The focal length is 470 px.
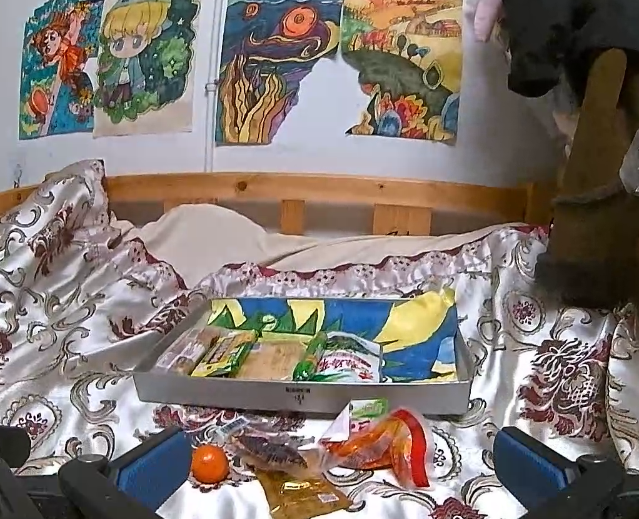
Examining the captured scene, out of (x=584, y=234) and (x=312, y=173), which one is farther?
(x=312, y=173)

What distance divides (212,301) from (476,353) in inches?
15.56

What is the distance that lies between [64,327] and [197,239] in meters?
0.367

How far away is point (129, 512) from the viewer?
6.4 cm

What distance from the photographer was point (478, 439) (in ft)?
1.337

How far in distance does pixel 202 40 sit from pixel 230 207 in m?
0.402

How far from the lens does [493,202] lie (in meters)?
0.945

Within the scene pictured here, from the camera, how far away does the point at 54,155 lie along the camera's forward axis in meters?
1.042

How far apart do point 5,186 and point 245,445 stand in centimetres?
111.3

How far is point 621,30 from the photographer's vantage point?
0.478 meters

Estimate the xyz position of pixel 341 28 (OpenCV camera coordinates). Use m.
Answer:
(0.042, -0.514, 0.946)

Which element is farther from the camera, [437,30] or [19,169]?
[19,169]

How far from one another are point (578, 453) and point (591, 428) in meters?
0.041

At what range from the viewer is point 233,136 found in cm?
101.5

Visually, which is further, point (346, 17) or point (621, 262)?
point (346, 17)

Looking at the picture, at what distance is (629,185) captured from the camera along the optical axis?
16.80 inches

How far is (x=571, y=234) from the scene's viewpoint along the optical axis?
0.551 metres

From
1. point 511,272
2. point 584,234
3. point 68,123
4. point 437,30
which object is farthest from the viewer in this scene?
point 68,123

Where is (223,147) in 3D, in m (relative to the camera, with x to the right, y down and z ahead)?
(-0.216, -0.255, 1.021)

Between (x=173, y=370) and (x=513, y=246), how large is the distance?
21.10 inches

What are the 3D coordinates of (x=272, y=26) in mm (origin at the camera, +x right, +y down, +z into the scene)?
(-109, -525, 954)

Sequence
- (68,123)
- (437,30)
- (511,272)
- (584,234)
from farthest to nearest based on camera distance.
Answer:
(68,123), (437,30), (511,272), (584,234)

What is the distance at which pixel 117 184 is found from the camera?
99.4cm
